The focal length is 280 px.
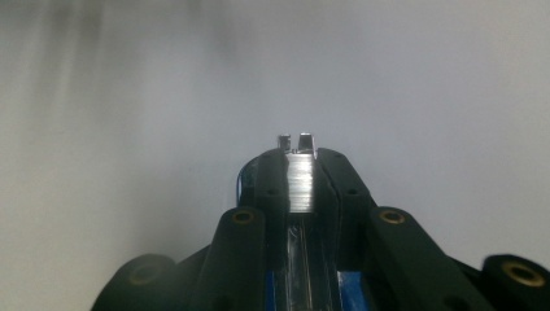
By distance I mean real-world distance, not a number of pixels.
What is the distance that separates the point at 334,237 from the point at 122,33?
8.51 inches

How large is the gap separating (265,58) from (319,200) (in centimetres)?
13.2

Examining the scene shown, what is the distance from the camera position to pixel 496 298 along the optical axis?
53 mm

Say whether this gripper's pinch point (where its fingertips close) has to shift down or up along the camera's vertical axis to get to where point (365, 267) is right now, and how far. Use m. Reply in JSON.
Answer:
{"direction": "down", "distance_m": 0.021}

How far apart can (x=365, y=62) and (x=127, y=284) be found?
182mm

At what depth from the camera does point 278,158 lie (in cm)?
9.7

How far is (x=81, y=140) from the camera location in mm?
167

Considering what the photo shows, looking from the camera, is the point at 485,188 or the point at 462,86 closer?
the point at 485,188

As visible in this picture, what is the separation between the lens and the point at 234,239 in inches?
2.47

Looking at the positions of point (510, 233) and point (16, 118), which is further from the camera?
point (16, 118)

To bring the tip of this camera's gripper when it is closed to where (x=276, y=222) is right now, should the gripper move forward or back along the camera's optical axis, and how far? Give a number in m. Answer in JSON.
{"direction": "back", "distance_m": 0.037}

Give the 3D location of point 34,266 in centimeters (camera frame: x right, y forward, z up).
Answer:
(-11.6, 13.5, -5.4)

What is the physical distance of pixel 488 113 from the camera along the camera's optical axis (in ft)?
0.55

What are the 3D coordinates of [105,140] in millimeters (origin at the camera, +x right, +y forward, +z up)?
(-100, 166, 9)

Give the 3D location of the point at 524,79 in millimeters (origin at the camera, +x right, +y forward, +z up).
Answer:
(158, 176, 48)

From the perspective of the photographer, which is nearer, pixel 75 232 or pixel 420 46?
pixel 75 232

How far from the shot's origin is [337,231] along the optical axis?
0.07 metres

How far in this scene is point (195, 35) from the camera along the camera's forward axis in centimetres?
20.4

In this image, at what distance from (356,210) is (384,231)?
0.01 metres

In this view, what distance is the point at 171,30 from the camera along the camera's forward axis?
0.681 feet

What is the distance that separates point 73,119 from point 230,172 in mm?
107

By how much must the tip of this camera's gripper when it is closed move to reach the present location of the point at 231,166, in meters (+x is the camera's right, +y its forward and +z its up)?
(-0.033, 0.044, 0.000)

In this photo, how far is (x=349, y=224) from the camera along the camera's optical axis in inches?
2.89

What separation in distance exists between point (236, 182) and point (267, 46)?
103 mm

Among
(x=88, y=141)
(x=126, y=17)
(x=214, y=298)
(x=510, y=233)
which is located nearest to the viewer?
(x=214, y=298)

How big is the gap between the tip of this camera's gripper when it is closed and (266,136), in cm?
5.6

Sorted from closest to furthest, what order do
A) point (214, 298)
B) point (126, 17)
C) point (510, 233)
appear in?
point (214, 298) < point (510, 233) < point (126, 17)
